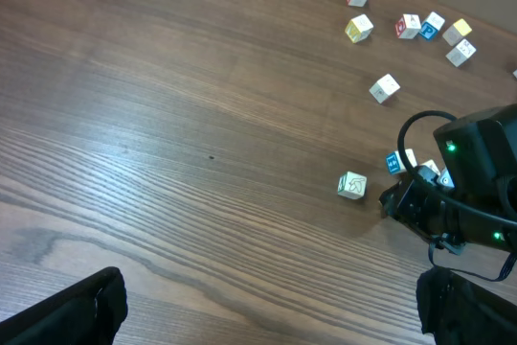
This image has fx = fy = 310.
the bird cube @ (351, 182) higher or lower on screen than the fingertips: Higher
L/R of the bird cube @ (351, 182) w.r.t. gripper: Right
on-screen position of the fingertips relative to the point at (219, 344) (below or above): Above
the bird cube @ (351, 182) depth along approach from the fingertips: 319mm
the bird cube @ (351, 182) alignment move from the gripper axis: Right 105mm / down 133mm
